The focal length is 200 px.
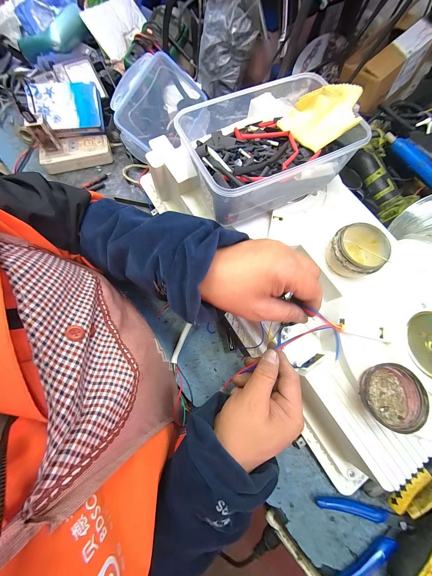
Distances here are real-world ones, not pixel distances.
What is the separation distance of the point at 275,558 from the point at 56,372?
58.36 inches

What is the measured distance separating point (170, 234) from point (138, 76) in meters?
0.45

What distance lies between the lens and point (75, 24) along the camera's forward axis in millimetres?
585

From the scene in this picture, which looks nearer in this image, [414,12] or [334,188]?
[334,188]

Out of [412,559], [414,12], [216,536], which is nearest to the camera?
[216,536]

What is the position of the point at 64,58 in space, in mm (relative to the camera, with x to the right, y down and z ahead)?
(-373, -567, 488)

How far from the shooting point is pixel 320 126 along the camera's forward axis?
23.6 cm

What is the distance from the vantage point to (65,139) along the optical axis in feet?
1.51

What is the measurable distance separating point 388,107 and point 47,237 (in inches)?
24.92

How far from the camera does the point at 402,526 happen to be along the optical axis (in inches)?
9.84

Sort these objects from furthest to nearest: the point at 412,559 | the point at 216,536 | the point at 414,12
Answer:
the point at 414,12, the point at 412,559, the point at 216,536

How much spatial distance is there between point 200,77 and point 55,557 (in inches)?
31.21

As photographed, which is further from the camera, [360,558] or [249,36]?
[249,36]

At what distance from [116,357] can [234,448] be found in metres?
0.15

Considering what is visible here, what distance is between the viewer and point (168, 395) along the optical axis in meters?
0.27

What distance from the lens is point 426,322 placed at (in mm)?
240

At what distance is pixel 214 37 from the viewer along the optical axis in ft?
1.41

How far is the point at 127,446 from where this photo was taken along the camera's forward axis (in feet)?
0.61

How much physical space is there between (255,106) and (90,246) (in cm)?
37.8

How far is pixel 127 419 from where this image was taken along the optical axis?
0.19 meters

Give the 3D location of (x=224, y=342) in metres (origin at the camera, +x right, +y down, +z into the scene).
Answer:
(0.015, 0.093, 0.336)

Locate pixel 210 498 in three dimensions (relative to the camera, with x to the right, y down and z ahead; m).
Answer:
(-0.005, 0.189, 0.177)

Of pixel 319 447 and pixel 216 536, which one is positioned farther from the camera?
pixel 319 447
